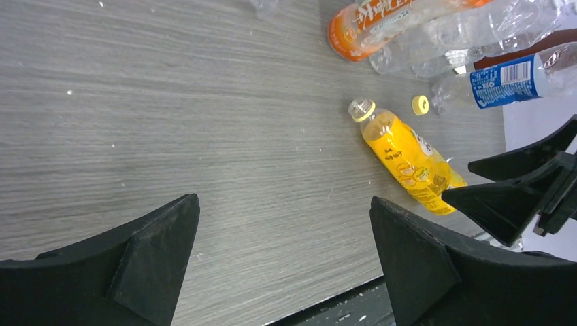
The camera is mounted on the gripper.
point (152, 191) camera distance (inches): 9.2
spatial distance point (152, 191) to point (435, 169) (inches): 13.1
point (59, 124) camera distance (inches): 7.9
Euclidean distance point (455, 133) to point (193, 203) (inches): 21.3
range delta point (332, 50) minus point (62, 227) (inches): 6.4
